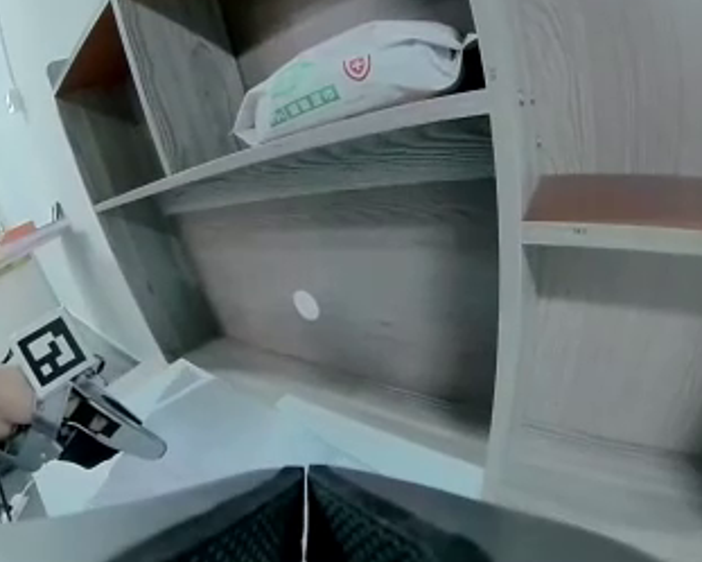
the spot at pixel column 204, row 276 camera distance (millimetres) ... 637
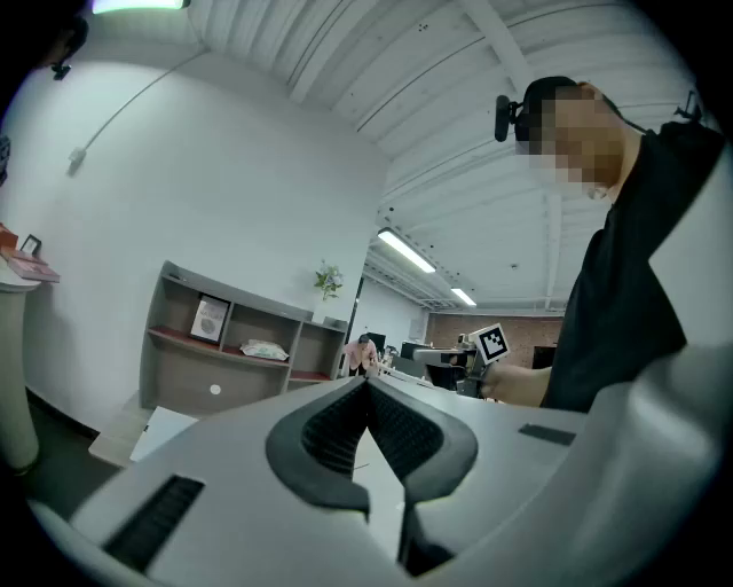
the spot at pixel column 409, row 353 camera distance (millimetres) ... 2909
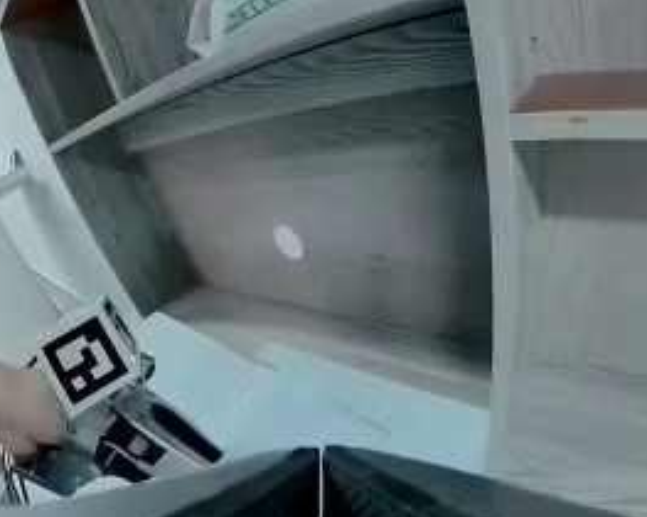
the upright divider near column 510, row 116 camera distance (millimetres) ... 143
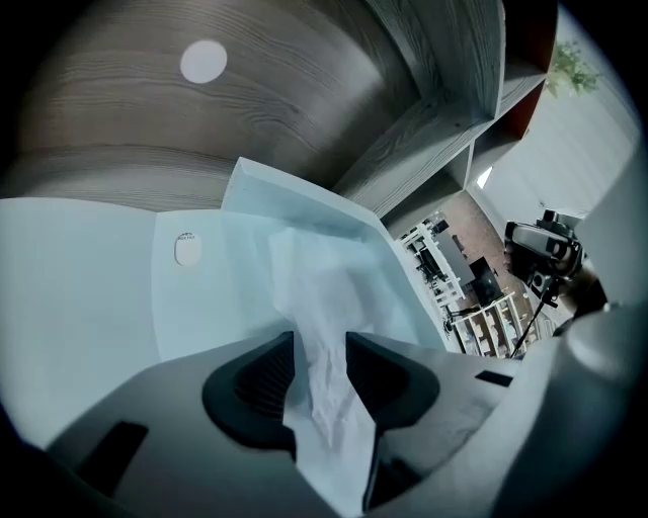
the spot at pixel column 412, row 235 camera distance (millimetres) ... 2433
